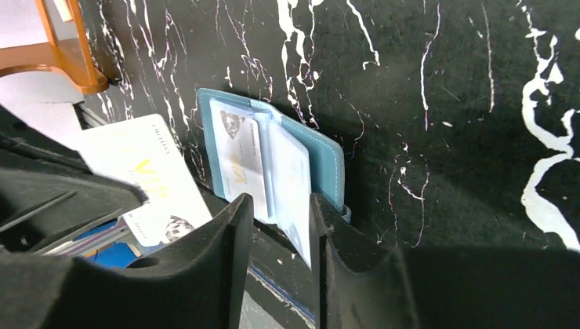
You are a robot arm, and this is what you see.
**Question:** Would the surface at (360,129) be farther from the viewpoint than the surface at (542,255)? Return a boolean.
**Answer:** True

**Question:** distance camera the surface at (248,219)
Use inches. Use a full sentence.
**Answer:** From where the picture was taken, the surface at (248,219) is about 5.4 inches away.

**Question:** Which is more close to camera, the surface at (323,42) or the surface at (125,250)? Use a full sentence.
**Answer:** Comparing the surface at (323,42) and the surface at (125,250), the smaller distance from the camera belongs to the surface at (323,42).

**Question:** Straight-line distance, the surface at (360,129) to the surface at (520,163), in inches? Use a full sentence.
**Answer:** The segment joining the surface at (360,129) and the surface at (520,163) has a length of 3.1 inches.

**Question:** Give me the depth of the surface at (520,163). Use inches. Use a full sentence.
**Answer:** The range from the camera to the surface at (520,163) is 5.3 inches.

